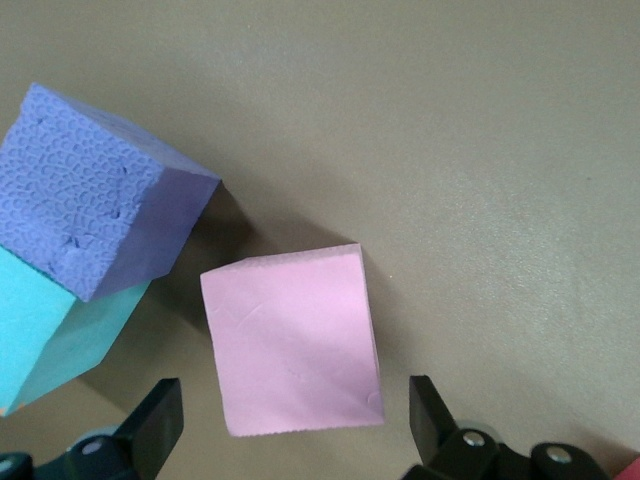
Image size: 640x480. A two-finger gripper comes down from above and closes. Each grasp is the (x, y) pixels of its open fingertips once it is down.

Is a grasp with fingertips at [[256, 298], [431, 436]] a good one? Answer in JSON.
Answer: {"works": false, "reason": "finger_hits_object"}

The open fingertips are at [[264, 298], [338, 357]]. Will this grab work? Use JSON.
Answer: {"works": false, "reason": "too_narrow"}

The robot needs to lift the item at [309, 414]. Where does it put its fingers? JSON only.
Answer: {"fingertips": [[213, 261], [390, 395]]}

